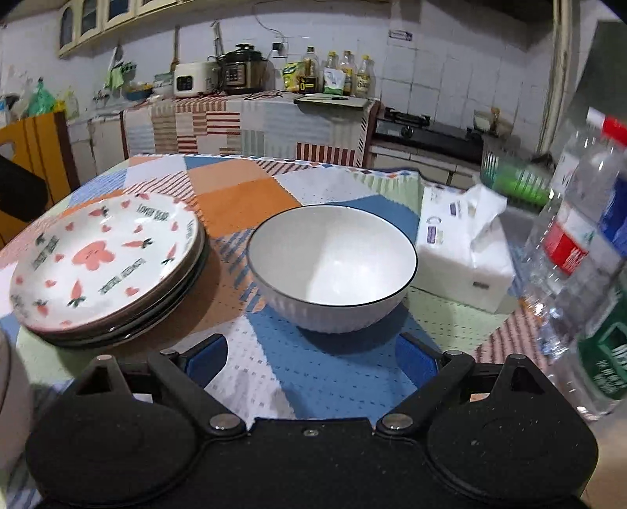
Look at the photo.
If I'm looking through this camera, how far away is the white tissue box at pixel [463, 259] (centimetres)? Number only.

22.0

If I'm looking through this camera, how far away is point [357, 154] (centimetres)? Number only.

112.3

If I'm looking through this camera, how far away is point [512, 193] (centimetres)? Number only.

28.2

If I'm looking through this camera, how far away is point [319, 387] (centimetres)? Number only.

18.2

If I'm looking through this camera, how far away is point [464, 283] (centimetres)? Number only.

23.0

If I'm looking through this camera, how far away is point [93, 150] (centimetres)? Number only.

142.2

